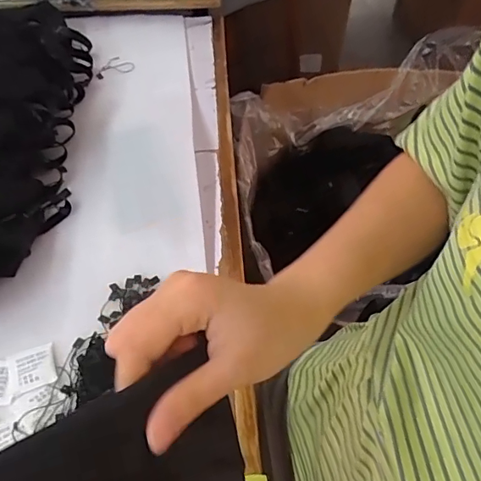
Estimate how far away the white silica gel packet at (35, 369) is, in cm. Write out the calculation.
Edges: (7, 379), (55, 364)
Actual size ≈ 4.4 cm
Size in the image = √((55 - 7)² + (379 - 364)²) = 50 px
Focal length ≈ 480 px
Depth = focal length · actual size / size in the image = 480 · 4.4 / 50 = 42.2 cm
